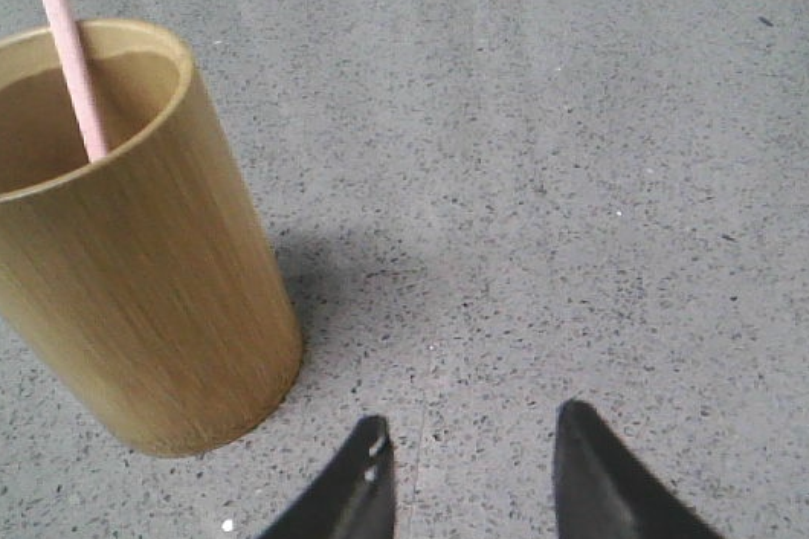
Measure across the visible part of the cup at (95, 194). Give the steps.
Actual span ≈ 14.7 cm
Edges: (30, 30), (199, 451)
Span in the image = √((199 - 30)² + (451 - 30)²) = 454 px
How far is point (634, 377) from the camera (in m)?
0.28
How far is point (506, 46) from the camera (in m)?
0.43
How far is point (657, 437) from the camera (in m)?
0.26
